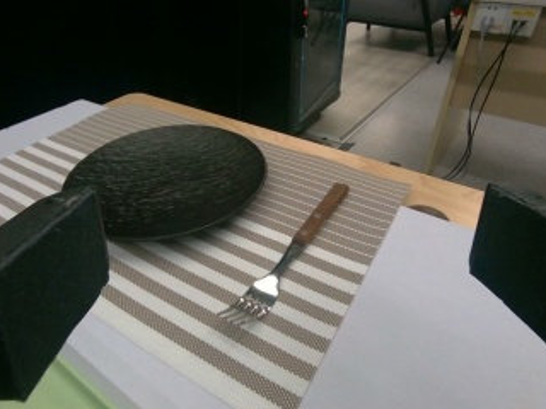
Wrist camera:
The spot at [306, 246] is at a depth of 33.0 cm.
From the lens, the spot at [48, 159] is about 44.8 cm away.
The image puts the spot at [249, 111] at a depth of 156.7 cm.
Measured in 3D, the distance from the spot at [403, 109] to the spot at [306, 246] is 209.5 cm.
The scene depth at the spot at [485, 311] is 27.9 cm.
The spot at [403, 109] appears at a camera distance of 219.9 cm.
The straight-line distance between the spot at [485, 311] and the spot at [249, 263] is 18.4 cm.
As the crow flies, the spot at [249, 111] to the spot at [48, 159] is 118.3 cm.
